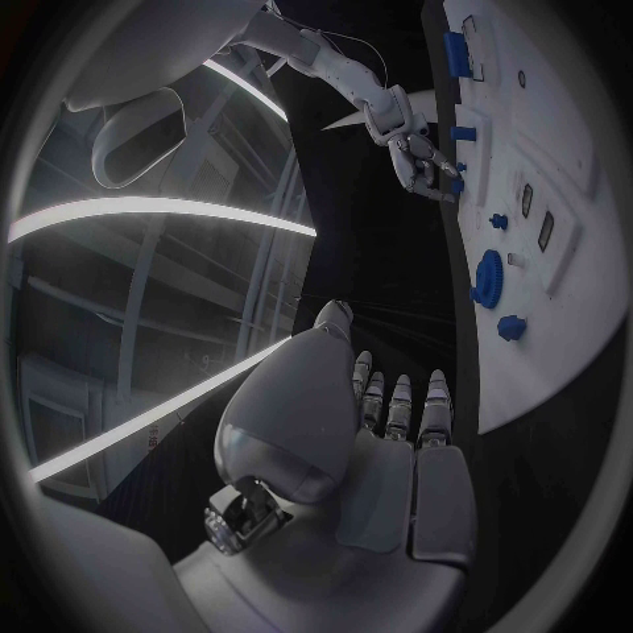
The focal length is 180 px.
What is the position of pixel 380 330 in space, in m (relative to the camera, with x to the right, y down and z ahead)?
(0.342, 0.056, 0.979)

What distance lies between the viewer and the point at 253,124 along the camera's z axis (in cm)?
177.1

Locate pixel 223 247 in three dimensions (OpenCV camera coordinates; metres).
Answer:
(-1.131, -0.669, 1.904)

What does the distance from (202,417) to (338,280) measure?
3.695 ft

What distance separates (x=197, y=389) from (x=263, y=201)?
2.058 meters

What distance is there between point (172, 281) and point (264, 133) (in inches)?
77.31

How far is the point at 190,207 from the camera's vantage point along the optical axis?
103.1 centimetres

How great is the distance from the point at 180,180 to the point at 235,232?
838mm

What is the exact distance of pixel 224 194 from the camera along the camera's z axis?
5.805 ft

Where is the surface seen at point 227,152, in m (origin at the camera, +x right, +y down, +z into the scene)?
(-1.092, -1.579, 1.643)

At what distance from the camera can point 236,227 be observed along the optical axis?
1995 millimetres

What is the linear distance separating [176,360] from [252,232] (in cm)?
158.6

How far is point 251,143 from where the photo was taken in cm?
184.0

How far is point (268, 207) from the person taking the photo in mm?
2338

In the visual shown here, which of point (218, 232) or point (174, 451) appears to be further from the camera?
point (218, 232)

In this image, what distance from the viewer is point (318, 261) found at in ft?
4.930

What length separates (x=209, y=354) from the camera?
189.7 cm

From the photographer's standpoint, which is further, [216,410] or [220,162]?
[220,162]

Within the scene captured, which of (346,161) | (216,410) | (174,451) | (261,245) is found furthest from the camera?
(261,245)

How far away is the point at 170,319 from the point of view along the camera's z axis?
1.554 metres

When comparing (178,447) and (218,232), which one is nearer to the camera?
(178,447)

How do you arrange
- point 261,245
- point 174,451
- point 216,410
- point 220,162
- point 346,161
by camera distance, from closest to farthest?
point 174,451, point 216,410, point 346,161, point 220,162, point 261,245

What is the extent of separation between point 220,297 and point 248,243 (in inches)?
26.25
